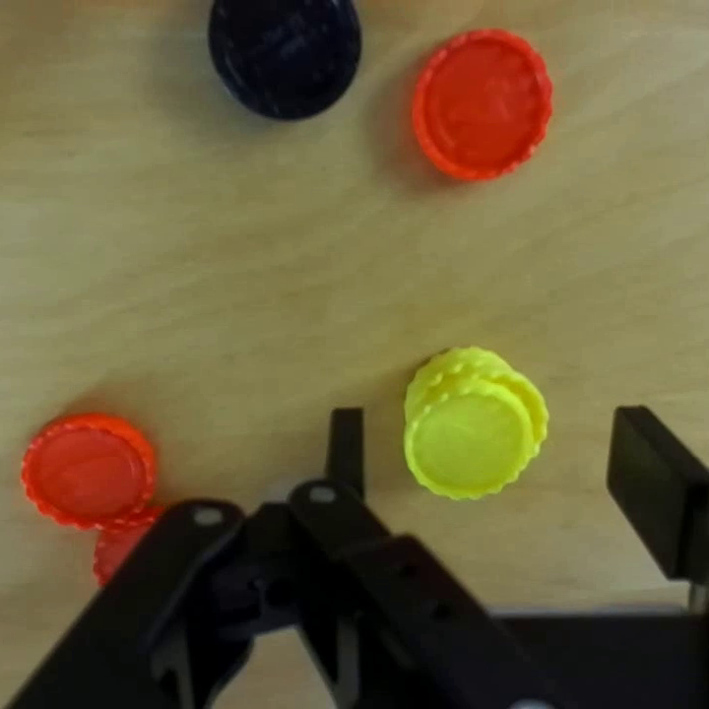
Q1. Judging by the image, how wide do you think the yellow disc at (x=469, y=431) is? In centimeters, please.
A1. About 3.2 cm

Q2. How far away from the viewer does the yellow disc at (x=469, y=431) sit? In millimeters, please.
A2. About 178 mm

